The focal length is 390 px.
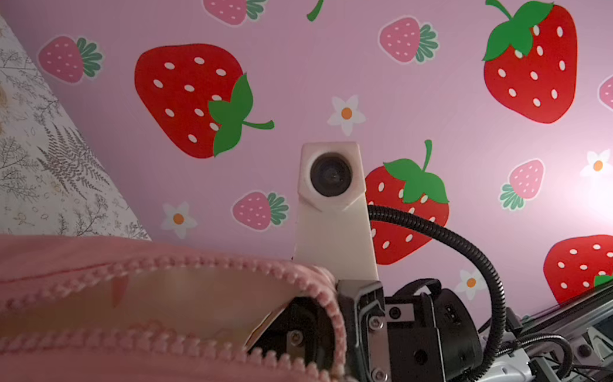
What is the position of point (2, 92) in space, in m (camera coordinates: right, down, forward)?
(-0.353, -0.106, 0.515)

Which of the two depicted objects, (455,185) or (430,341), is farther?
(455,185)

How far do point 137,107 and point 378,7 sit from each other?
0.416 meters

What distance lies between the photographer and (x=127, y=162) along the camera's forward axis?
2.280 feet

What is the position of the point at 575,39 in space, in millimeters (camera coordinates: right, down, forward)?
(455, -238, 635)

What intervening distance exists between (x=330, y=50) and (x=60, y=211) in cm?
43.4

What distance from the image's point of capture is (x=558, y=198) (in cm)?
68.5

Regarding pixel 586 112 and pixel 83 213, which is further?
pixel 586 112

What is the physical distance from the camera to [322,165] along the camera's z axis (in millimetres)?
212

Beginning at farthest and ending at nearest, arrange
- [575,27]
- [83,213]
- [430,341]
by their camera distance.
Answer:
[575,27], [83,213], [430,341]

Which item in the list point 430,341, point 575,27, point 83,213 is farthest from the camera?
point 575,27

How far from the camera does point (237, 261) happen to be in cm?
10.2

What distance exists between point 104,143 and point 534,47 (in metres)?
0.730

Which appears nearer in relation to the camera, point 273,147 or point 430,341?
point 430,341

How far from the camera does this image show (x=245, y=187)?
697 mm

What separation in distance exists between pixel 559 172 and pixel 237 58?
23.47 inches

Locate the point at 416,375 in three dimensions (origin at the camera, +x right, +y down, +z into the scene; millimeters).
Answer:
(53, 83, 177)

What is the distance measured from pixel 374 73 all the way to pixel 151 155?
1.283 feet

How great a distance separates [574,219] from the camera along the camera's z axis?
2.272 feet

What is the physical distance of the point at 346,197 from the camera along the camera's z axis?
0.677ft

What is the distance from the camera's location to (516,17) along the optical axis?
635 mm

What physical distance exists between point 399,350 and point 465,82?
1.897ft

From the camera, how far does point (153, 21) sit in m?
0.659
